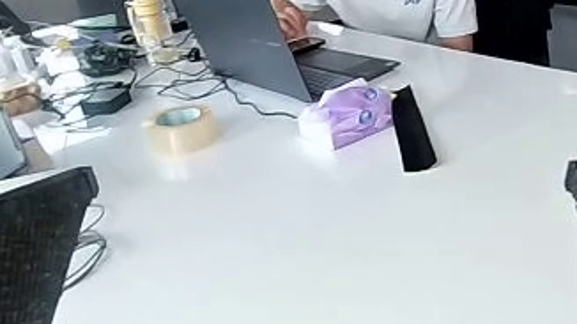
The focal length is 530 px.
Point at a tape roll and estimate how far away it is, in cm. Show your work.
Position in the image: (179, 130)
Edges: (150, 140), (214, 120)
Apparent size = √((214 - 150)² + (140 - 120)²) = 67 px
Actual size ≈ 10.6 cm
Distance = focal length · actual size / apparent size = 530 · 10.6 / 67 = 83.9 cm
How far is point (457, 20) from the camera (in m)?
1.21
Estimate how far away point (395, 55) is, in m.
1.14
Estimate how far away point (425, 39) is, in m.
1.26
